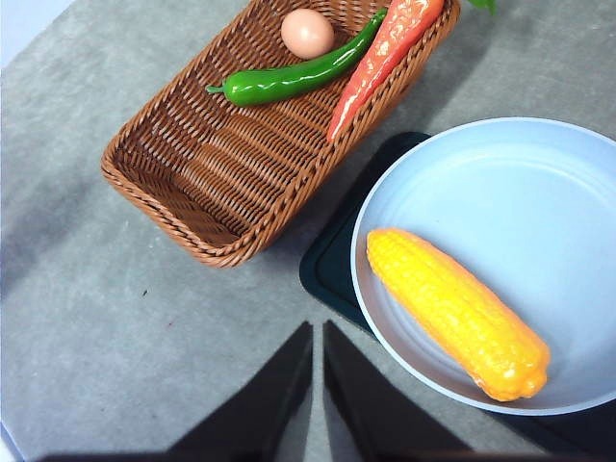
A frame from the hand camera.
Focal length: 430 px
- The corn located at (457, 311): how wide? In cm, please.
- 4.5cm
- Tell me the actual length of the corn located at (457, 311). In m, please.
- 0.134m
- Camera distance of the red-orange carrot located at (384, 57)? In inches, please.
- 13.1in
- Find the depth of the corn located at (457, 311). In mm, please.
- 250mm
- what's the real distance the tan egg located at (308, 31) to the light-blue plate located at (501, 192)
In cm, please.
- 22.5cm
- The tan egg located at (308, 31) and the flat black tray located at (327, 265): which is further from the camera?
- The tan egg
